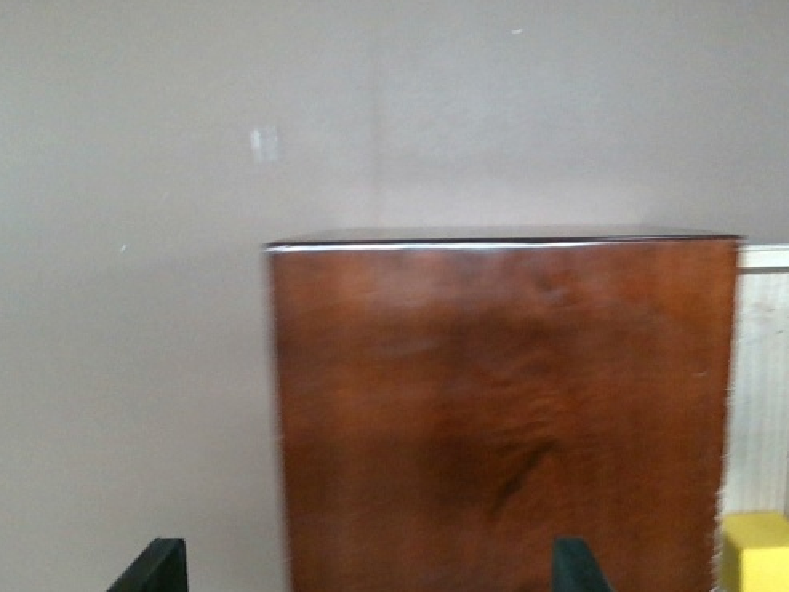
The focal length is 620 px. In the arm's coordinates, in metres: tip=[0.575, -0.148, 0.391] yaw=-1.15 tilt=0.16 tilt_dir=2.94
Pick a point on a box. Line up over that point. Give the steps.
Box: pixel (500, 448)
Going straight down, the gripper lands at: (420, 366)
Gap right in the image: about 0.045 m
Gap up in the image: about -0.047 m
Image right, in the arm's axes = (cos(yaw), sin(yaw)) = (cos(-1.15), sin(-1.15)) = (0.408, -0.913)
Image up, in the arm's axes = (-sin(yaw), cos(yaw)) = (0.913, 0.408)
Move = gap right * image right + gap up * image up = 0.045 * (0.408, -0.913) + (-0.047) * (0.913, 0.408) = (-0.025, -0.060) m
New position = tip + move = (0.575, -0.148) + (-0.025, -0.060) = (0.550, -0.208) m
Length of the move = sqrt((-0.025)^2 + (-0.060)^2) = 0.065 m
Lined up before the move (within 0.02 m)? 0.065 >= 0.02, so no
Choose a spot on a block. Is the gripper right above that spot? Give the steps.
Block: pixel (768, 564)
Going straight down, the gripper lands at: (420, 366)
Gap right in the image: about 0.221 m
Gap up in the image: about -0.142 m
Image right, in the arm's axes = (cos(yaw), sin(yaw)) = (cos(-1.15), sin(-1.15)) = (0.408, -0.913)
Image up, in the arm's axes = (-sin(yaw), cos(yaw)) = (0.913, 0.408)
Move = gap right * image right + gap up * image up = 0.221 * (0.408, -0.913) + (-0.142) * (0.913, 0.408) = (-0.039, -0.260) m
New position = tip + move = (0.575, -0.148) + (-0.039, -0.260) = (0.536, -0.408) m
Length of the move = sqrt((-0.039)^2 + (-0.260)^2) = 0.263 m
Lined up (within 0.02 m)? 0.263 >= 0.02, so no
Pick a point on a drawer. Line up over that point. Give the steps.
Drawer: pixel (788, 400)
Going straight down, the gripper lands at: (420, 366)
Gap right in the image: about 0.255 m
Gap up in the image: about -0.053 m
Image right, in the arm's axes = (cos(yaw), sin(yaw)) = (cos(-1.15), sin(-1.15)) = (0.408, -0.913)
Image up, in the arm's axes = (-sin(yaw), cos(yaw)) = (0.913, 0.408)
Move = gap right * image right + gap up * image up = 0.255 * (0.408, -0.913) + (-0.053) * (0.913, 0.408) = (0.056, -0.254) m
New position = tip + move = (0.575, -0.148) + (0.056, -0.254) = (0.631, -0.402) m
Length of the move = sqrt(0.056^2 + (-0.254)^2) = 0.260 m
Lined up before the move (within 0.02 m)? 0.260 >= 0.02, so no
